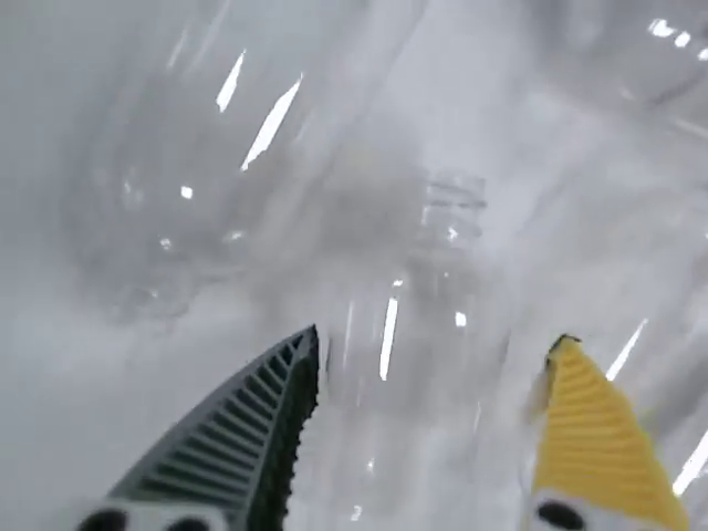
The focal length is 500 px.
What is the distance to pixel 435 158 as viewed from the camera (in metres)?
0.14

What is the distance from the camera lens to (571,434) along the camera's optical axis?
0.298 feet

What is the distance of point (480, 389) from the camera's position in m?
0.15

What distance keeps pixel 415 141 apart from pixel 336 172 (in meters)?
0.02

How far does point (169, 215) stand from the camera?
13.8cm

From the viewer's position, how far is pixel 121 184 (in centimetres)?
13.5

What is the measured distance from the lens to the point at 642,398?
157mm

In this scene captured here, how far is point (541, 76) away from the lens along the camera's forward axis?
135 mm

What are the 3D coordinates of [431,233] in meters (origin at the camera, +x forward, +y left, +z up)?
(0.143, -0.022, 0.010)

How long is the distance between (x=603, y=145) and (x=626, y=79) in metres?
0.02

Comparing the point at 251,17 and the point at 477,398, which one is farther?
the point at 477,398

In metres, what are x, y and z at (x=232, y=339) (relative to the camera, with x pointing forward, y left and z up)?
(0.146, 0.036, -0.021)

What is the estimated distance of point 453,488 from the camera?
0.528ft

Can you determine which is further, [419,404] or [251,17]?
[419,404]

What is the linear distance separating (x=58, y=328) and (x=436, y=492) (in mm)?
125

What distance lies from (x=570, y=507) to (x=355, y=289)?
0.274 ft

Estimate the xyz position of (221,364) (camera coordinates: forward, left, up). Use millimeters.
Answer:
(148, 39, -29)

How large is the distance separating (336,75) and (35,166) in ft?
0.27

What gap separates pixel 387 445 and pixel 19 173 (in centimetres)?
13.0

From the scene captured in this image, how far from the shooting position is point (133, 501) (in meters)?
0.07
